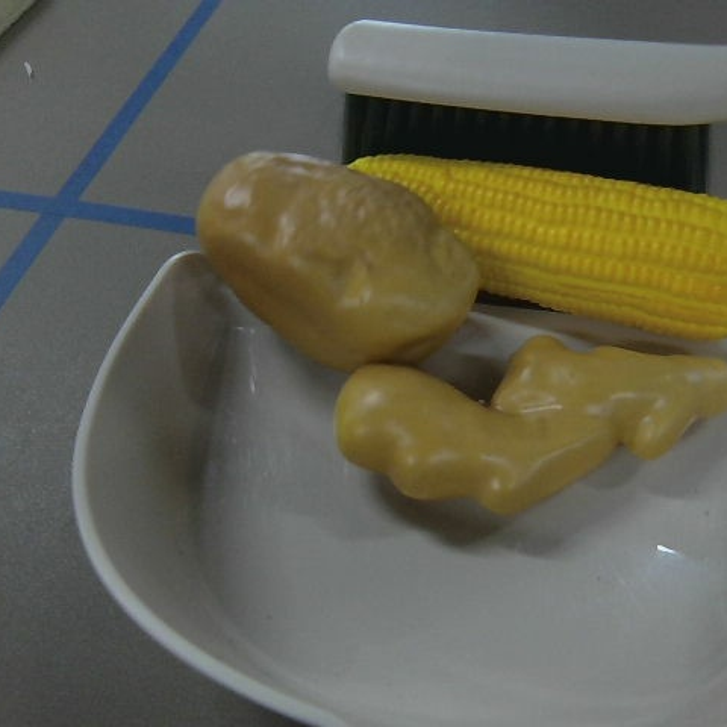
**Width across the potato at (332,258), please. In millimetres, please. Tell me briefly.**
A grasp on the potato at (332,258) requires a jaw opening of about 58 mm.

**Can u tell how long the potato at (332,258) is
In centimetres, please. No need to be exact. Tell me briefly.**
Taking its longest dimension, the potato at (332,258) measures about 8 cm.

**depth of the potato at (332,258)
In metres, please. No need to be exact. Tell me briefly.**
In camera coordinates, the potato at (332,258) has a depth of 0.20 m.

